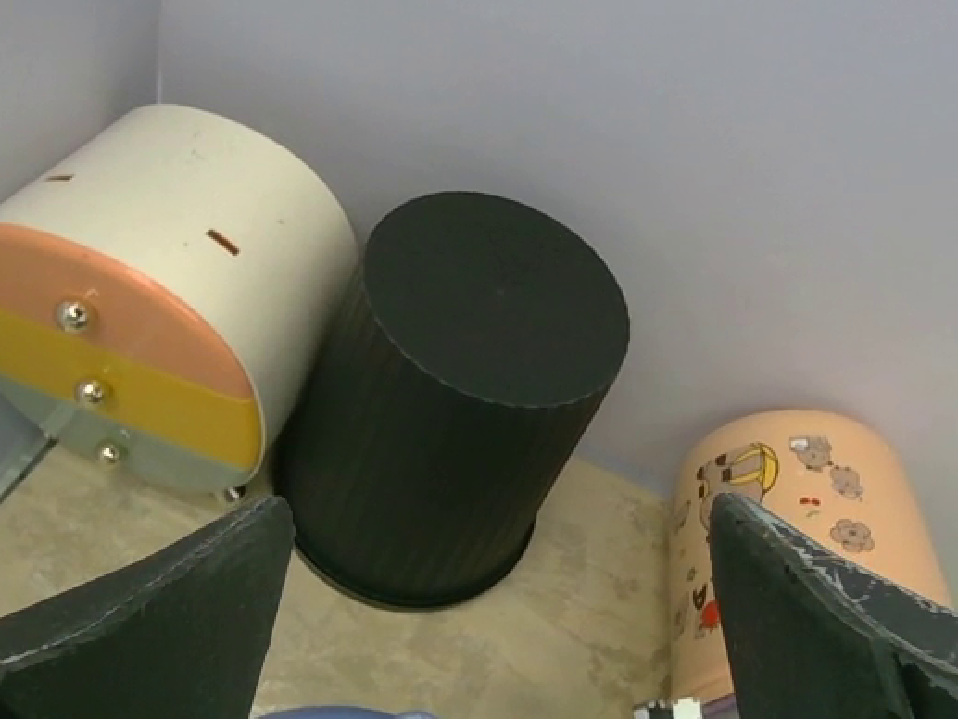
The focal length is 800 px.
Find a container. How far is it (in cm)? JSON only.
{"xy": [147, 278], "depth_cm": 46.7}
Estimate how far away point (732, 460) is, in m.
0.669
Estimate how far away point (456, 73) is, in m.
0.561
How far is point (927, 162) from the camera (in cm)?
52.3
